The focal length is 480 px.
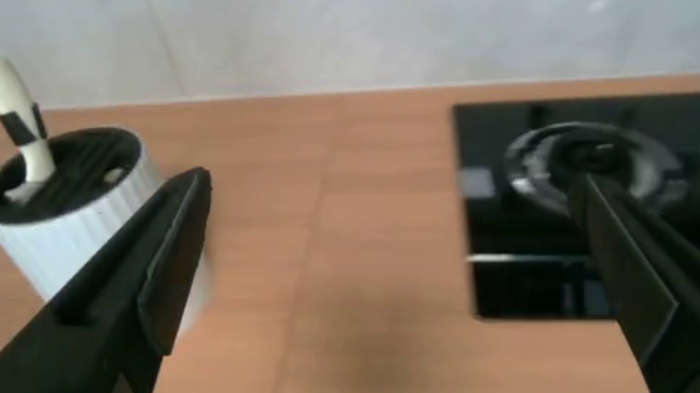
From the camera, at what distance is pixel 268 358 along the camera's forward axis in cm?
48.0

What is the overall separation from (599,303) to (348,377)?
0.264 meters

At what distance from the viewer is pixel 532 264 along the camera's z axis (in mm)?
530

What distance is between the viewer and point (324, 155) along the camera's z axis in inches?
29.16

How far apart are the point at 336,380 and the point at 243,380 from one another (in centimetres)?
9.1

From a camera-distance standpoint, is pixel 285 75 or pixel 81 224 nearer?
pixel 81 224

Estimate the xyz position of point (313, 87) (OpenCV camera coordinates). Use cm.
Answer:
(-6.8, -20.0, 88.0)

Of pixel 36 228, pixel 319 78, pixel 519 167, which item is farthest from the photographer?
pixel 319 78

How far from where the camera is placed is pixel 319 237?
1.972 feet

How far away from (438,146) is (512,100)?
184 mm

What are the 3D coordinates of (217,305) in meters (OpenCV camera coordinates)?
(-0.149, 0.122, 0.538)

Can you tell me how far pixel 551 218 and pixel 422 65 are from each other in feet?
1.252

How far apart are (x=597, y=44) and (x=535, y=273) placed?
0.474 metres

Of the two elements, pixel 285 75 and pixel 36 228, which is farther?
pixel 285 75

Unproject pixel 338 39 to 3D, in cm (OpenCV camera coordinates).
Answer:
(-2.0, -26.8, 81.3)

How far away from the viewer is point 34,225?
38.2 centimetres

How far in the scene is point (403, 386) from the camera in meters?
0.443

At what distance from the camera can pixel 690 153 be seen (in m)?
0.633

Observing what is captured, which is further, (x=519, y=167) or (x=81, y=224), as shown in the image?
(x=519, y=167)

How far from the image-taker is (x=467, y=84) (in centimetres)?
85.0

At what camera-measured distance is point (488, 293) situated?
50.7 cm

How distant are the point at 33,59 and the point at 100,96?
5.08 inches

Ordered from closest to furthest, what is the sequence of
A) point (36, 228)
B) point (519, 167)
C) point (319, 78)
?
1. point (36, 228)
2. point (519, 167)
3. point (319, 78)
